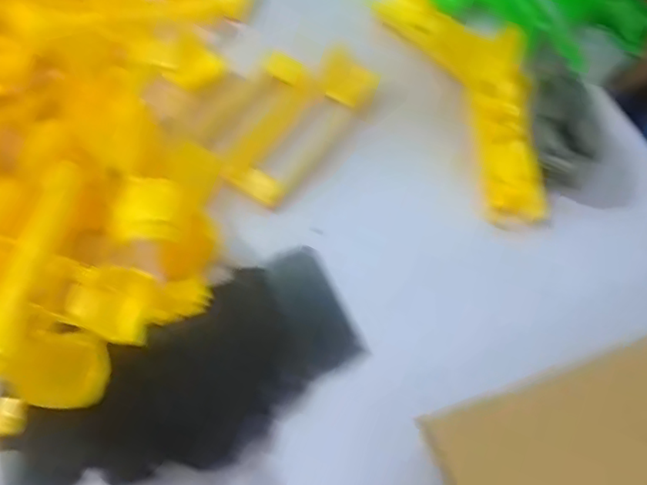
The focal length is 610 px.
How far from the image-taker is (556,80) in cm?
46.1

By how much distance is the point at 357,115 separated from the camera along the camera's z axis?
0.51m

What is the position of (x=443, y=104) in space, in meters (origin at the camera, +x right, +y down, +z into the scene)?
(0.101, -0.117, 0.518)

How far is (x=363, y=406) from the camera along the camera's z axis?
417 millimetres

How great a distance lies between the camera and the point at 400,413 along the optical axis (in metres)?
0.42

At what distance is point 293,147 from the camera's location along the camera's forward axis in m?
0.50

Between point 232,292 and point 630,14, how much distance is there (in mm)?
458

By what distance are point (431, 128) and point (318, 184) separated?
0.11 meters

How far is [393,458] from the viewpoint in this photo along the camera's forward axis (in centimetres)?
40.0

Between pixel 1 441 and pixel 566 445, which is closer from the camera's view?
pixel 566 445

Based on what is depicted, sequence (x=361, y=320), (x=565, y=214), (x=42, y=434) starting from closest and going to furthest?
(x=42, y=434) < (x=361, y=320) < (x=565, y=214)

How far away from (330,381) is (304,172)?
16.8cm

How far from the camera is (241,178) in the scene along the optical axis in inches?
18.76

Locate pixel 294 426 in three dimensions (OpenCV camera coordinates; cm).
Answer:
(-1.9, 12.3, 41.1)

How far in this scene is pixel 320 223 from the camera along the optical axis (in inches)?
19.37

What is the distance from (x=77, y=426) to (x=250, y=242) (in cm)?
17.1

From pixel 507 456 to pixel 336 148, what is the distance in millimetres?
271

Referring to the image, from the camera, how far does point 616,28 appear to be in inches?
22.82

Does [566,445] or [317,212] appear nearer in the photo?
[566,445]

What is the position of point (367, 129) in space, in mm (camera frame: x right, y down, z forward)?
(36, -94, 511)

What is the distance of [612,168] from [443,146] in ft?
0.45

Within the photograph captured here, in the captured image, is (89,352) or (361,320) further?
(361,320)

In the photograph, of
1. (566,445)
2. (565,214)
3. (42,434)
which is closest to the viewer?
(566,445)
